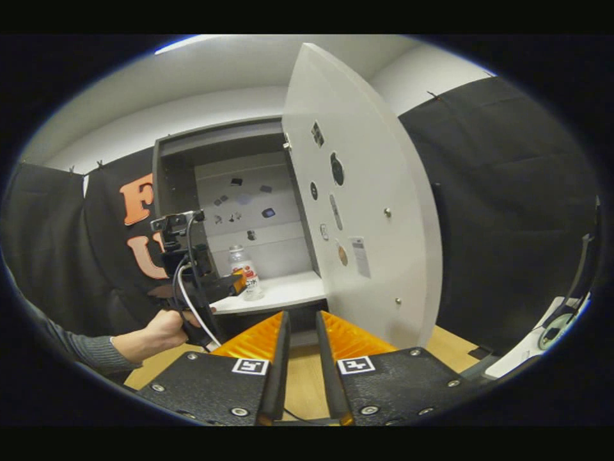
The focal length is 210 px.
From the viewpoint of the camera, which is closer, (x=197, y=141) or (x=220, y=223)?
(x=197, y=141)

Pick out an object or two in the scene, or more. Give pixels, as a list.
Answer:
- white door (375, 211)

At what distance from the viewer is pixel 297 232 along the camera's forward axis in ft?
3.079

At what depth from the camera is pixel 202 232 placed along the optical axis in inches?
30.63

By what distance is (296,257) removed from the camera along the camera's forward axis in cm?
93.6

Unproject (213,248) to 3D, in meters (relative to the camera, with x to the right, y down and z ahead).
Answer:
(-0.409, 0.086, 0.829)

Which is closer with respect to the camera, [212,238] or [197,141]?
[197,141]

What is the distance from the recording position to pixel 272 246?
0.909 m

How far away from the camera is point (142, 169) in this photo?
73.4 centimetres

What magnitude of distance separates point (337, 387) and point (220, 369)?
0.163 ft

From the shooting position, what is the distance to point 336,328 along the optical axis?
4.59 inches

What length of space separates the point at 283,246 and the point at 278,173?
38.4cm

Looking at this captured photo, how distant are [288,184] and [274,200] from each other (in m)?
0.112

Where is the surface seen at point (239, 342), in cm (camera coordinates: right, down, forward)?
(-3.7, 7.0, 9.3)

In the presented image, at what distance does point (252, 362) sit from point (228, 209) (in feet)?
2.825

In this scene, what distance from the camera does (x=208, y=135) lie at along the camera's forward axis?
518 millimetres

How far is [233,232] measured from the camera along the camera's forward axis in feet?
2.821
